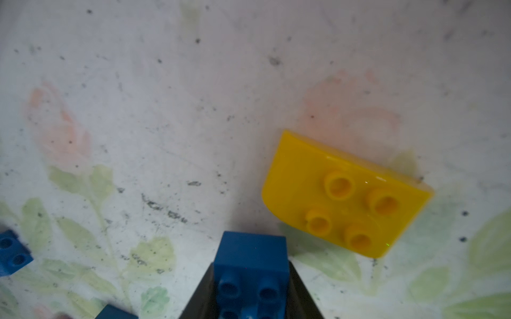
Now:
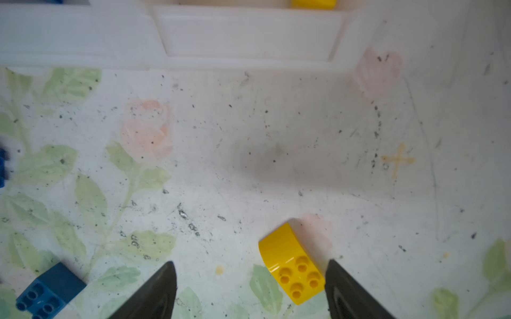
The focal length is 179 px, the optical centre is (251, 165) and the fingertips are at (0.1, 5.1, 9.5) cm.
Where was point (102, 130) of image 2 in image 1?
[34, 162]
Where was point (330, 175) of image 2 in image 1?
out of view
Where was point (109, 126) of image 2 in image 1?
[34, 154]
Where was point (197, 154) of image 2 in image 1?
[112, 119]
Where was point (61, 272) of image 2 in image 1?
[113, 312]
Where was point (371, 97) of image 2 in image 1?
out of view
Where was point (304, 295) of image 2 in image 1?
[378, 236]
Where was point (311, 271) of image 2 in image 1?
[362, 184]
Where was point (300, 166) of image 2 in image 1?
[239, 15]
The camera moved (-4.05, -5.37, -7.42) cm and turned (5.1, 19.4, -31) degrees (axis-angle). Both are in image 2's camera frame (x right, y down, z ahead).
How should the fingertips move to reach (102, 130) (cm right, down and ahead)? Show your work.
Same point in image 1: (34, 162)
Lens distortion: small
With the camera's turn undone = (34, 162) rotated by (-5.1, -19.4, 31) degrees = (-145, -32)
Parallax in x = -145 - 102 = -247 px
Pixels from centre = -145 - 251 = -396 px
Depth = (focal length * move right - pixels from centre * move ahead) / parallax = (179 * (-4.05) - (-396) * (-7.42)) / (-247) = (-724.95 - 2938.32) / (-247) = -3663.27 / (-247) = 14.8 cm
Right of the camera: about -12.3 cm
Down from the camera: about -2.7 cm
From the fingertips = (right, down, depth) - fingertips = (-12.3, -2.7, 14.8) - (0.1, 5.1, 9.5) = (-12.4, -7.8, 5.3) cm
If I closed now, would that point be between the fingertips? no
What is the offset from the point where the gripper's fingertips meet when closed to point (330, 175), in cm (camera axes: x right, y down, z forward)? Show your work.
Same point in image 1: out of view, so can't triangulate
Depth: about 15.3 cm
Right of the camera = (x - centre x) * depth / focal length = (330 - 251) * 15.3 / 179 = 6.8 cm
Down from the camera = (y - centre y) * depth / focal length = (175 - 165) * 15.3 / 179 = 0.9 cm
From the fingertips = (right, down, depth) - fingertips = (6.8, 0.9, 15.3) - (0.1, 5.1, 9.5) = (6.7, -4.2, 5.8) cm
If I closed now, would that point be between the fingertips? no
